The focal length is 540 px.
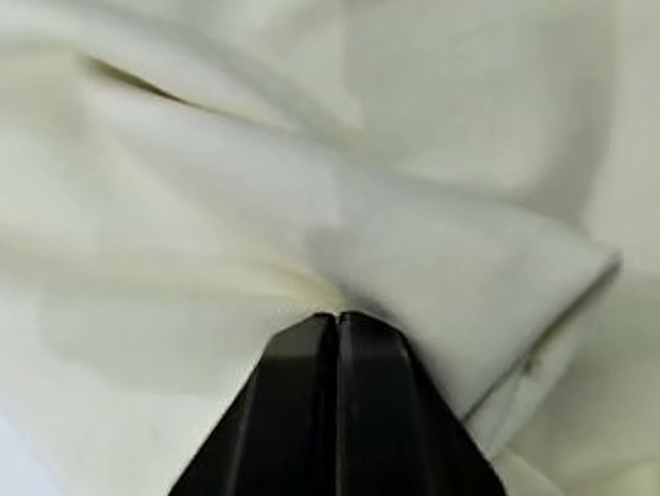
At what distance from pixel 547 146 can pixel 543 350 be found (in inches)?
1.42

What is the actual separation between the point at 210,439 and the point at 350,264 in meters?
0.037

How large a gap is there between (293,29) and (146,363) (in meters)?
0.068

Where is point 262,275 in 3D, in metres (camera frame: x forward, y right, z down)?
(0.099, -0.012, 0.005)

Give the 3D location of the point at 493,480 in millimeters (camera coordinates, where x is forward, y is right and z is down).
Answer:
(58, 19, 27)

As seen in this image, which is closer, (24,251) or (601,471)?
(601,471)

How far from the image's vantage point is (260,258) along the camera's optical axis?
100 millimetres

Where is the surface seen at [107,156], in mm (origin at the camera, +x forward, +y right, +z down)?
(113, -43, -17)

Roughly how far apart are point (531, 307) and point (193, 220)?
0.063m

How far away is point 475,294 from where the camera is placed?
0.085 meters

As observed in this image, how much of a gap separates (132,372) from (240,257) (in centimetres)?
3.1

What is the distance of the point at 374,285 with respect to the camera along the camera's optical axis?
0.294 feet

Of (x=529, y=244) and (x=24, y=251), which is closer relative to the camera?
(x=529, y=244)

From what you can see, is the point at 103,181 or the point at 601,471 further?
the point at 103,181

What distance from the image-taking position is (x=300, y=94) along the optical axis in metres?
0.106

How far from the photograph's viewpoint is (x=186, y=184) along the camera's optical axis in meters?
0.106

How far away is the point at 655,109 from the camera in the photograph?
0.096 m

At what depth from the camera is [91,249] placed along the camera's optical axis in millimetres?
113

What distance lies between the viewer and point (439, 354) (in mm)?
83

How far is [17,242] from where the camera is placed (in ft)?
0.387
